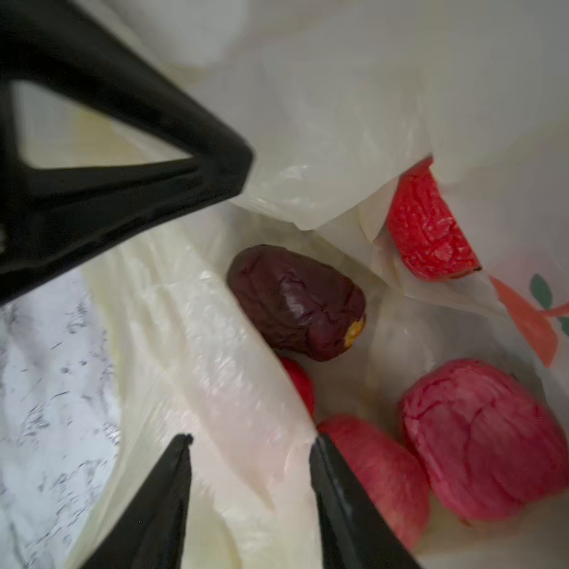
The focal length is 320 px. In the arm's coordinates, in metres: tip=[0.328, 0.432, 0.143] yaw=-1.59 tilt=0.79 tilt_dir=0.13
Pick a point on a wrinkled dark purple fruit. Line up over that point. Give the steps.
Wrinkled dark purple fruit: at (301, 303)
Going straight down, the gripper lands at: (282, 423)
Gap right in the image ≈ 0.016 m
Gap up in the image ≈ 0.060 m
Image right, in the arm's axes = (cos(yaw), sin(yaw)) = (cos(-1.59), sin(-1.59)) = (-0.019, -1.000)
Image up, in the arm's axes = (-sin(yaw), cos(yaw)) = (1.000, -0.019)
Move = gap right · image right + gap up · image up = 0.016 · (-0.019, -1.000) + 0.060 · (1.000, -0.019) = (0.060, -0.017) m
Target = tip + move = (0.328, 0.432) + (0.060, -0.017) = (0.388, 0.415) m
Distance to move = √(0.060² + (-0.017)²) = 0.062 m
Lined up to begin with (within 0.02 m)? 0.062 ≥ 0.02, so no
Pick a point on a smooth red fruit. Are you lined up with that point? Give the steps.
Smooth red fruit: at (434, 247)
Going straight down, the gripper lands at: (282, 423)
Gap right in the image ≈ 0.086 m
Gap up in the image ≈ 0.088 m
Image right, in the arm's axes = (cos(yaw), sin(yaw)) = (cos(-1.59), sin(-1.59)) = (-0.019, -1.000)
Image up, in the arm's axes = (-sin(yaw), cos(yaw)) = (1.000, -0.019)
Move = gap right · image right + gap up · image up = 0.086 · (-0.019, -1.000) + 0.088 · (1.000, -0.019) = (0.086, -0.088) m
Target = tip + move = (0.328, 0.432) + (0.086, -0.088) = (0.414, 0.344) m
Distance to move = √(0.086² + (-0.088)²) = 0.123 m
Lined up (within 0.02 m)? 0.123 ≥ 0.02, so no
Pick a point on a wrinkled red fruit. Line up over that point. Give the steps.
Wrinkled red fruit: at (488, 439)
Going straight down, the gripper lands at: (282, 423)
Gap right in the image ≈ 0.094 m
Gap up in the image ≈ 0.001 m
Image right, in the arm's axes = (cos(yaw), sin(yaw)) = (cos(-1.59), sin(-1.59)) = (-0.019, -1.000)
Image up, in the arm's axes = (-sin(yaw), cos(yaw)) = (1.000, -0.019)
Move = gap right · image right + gap up · image up = 0.094 · (-0.019, -1.000) + 0.001 · (1.000, -0.019) = (-0.001, -0.094) m
Target = tip + move = (0.328, 0.432) + (-0.001, -0.094) = (0.327, 0.338) m
Distance to move = √((-0.001)² + (-0.094)²) = 0.094 m
Lined up to begin with (within 0.02 m)? 0.094 ≥ 0.02, so no
